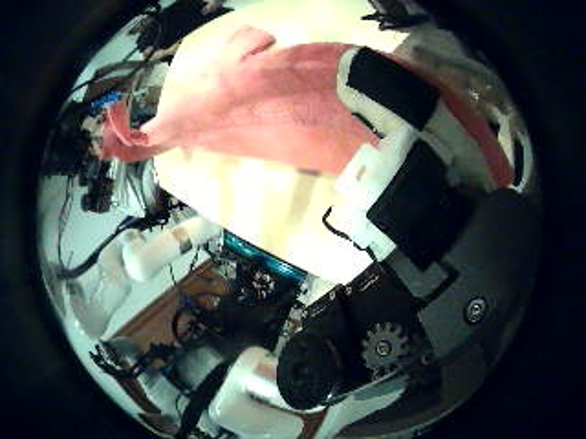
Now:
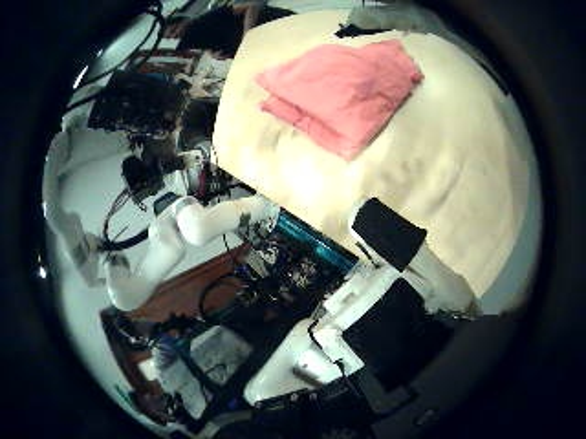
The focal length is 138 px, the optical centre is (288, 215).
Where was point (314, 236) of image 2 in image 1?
[260, 253]
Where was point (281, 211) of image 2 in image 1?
[224, 230]
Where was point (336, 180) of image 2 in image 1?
[264, 194]
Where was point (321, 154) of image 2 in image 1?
[246, 167]
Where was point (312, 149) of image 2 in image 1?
[236, 162]
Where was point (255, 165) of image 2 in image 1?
[190, 184]
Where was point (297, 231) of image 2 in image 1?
[244, 248]
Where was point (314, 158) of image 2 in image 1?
[239, 172]
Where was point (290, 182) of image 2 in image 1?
[222, 199]
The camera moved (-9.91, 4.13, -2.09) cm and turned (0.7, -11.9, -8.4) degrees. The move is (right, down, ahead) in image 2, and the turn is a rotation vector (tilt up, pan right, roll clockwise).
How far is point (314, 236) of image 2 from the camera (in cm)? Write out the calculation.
Match in image 1: (260, 253)
Lens distortion: small
Corrected for the turn = (260, 253) rotated by (-0.7, 11.9, 8.4) degrees = (284, 252)
Disparity in x = 284 - 314 = -30 px
Pixels from centre = 284 - 288 = -4 px
Depth = (focal length * move right - pixels from centre * move ahead) / disparity = (138 * (-9.91) - (-4) * (-2.09)) / (-30) = (-1367.58 - 8.36) / (-30) = -1375.94 / (-30) = 45.9 cm
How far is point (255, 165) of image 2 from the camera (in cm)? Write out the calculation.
Match in image 1: (190, 184)
Lens distortion: too large to triangulate
Depth by eye ~ 47.0 cm
